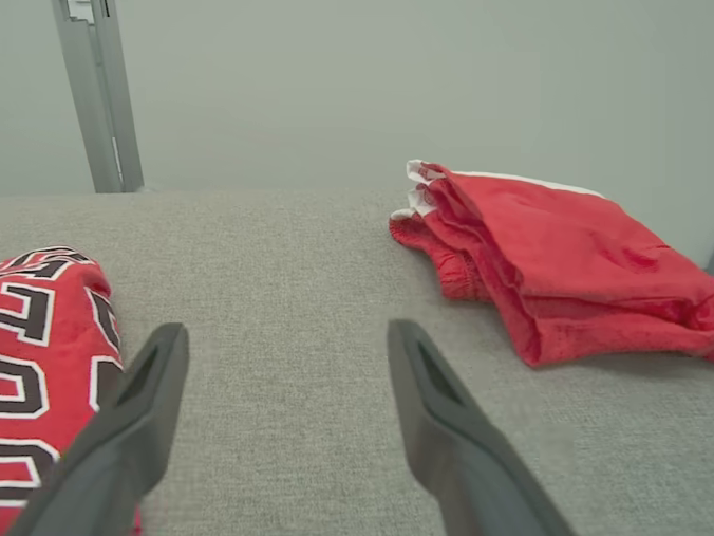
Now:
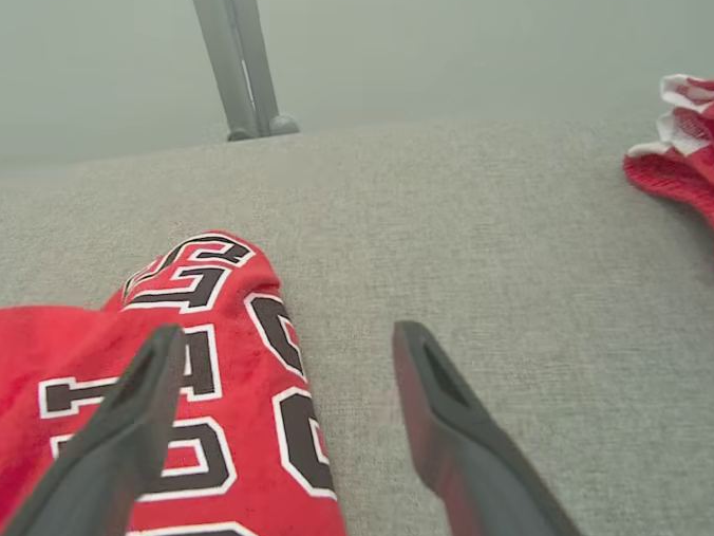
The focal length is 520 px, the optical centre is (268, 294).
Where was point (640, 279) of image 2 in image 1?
[386, 300]
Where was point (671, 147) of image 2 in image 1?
[415, 211]
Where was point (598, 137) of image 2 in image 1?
[380, 209]
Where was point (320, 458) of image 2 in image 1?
hidden
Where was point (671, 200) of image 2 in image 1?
[415, 249]
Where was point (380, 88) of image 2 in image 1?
[235, 174]
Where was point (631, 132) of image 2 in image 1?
[400, 208]
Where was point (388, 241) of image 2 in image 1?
[206, 268]
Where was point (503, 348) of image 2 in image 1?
[280, 342]
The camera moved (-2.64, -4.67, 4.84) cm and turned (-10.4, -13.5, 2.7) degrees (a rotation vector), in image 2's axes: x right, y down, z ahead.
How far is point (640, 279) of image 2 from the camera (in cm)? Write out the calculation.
Same point in image 1: (386, 300)
Lens distortion: small
With the camera's turn undone = (386, 300) rotated by (10.4, 13.5, -2.7) degrees = (526, 191)
Parallax in x = 526 - 640 = -114 px
Pixels from centre = 526 - 268 = 258 px
Depth = (focal length × move right - pixels from centre × move ahead) / parallax = (520 × (-2.64) - 258 × 4.84) / (-114) = (-1372.8 - 1248.72) / (-114) = -2621.52 / (-114) = 23.0 cm
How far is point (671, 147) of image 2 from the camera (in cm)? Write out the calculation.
Same point in image 1: (415, 211)
Lens distortion: too large to triangulate
Depth ≈ 24.4 cm
